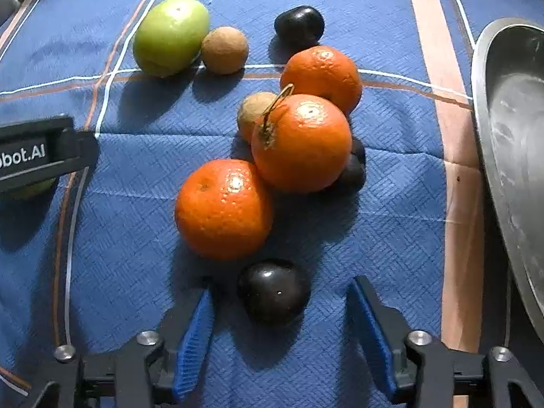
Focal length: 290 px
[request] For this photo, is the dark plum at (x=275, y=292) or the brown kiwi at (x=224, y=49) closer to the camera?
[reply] the dark plum
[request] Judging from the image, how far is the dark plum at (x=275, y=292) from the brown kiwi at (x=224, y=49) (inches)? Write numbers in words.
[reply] four inches
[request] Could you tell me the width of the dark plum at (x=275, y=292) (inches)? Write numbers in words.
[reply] one inch
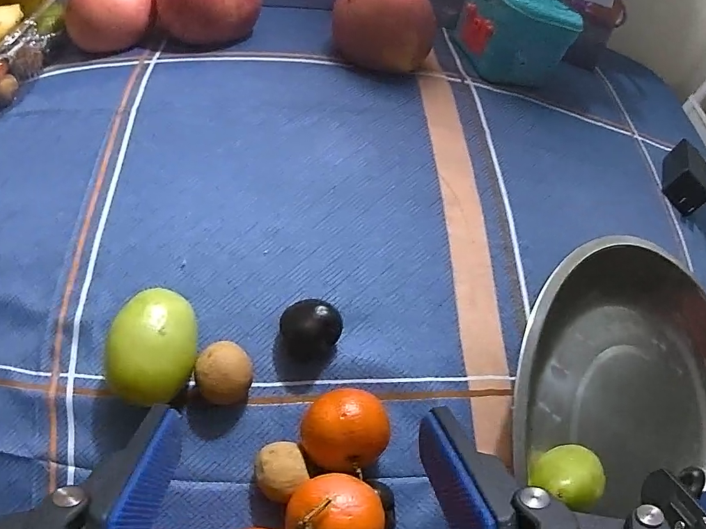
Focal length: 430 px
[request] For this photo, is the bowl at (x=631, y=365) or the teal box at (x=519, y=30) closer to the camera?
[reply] the bowl
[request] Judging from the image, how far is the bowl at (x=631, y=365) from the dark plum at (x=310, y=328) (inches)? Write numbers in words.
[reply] eight inches
